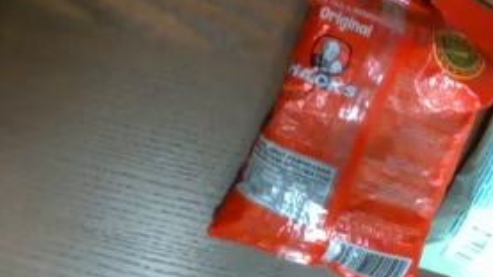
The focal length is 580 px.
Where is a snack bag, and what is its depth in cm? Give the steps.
Pixel: (408, 52)
Opposite edges: (285, 77), (463, 145)
Size in pixels = sqrt((463 - 285)^2 + (145 - 77)^2) = 191 px
True size: about 8.9 cm
Distance = focal length * true size / size in pixels = 580 * 8.9 / 191 = 27.0 cm
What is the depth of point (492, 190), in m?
0.29
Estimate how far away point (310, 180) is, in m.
0.27
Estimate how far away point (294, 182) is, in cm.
26.8
